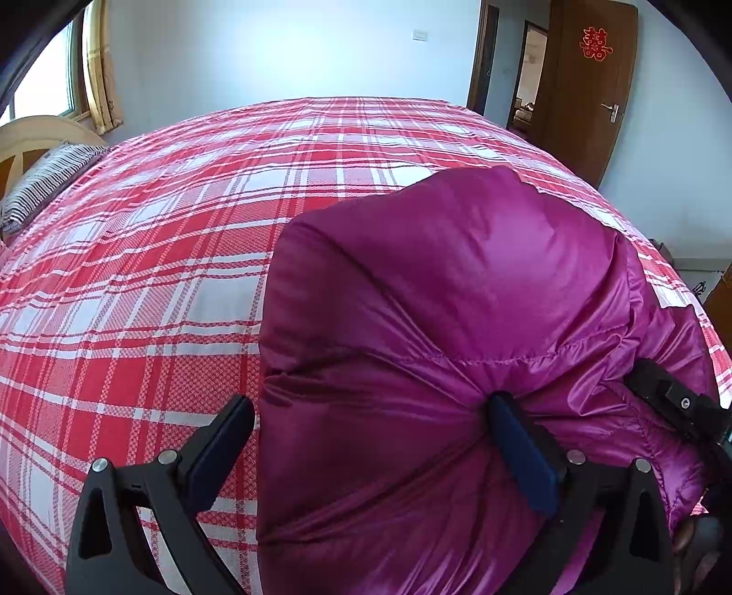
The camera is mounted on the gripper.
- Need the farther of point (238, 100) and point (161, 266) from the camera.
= point (238, 100)
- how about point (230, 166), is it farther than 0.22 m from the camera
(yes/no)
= Yes
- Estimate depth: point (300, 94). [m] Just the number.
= 1.469
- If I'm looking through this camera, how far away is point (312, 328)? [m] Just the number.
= 0.095
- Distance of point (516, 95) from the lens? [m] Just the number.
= 2.658
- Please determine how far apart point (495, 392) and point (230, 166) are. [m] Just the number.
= 0.394
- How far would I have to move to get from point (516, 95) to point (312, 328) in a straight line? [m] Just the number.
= 4.553
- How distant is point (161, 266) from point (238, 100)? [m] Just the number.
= 2.030
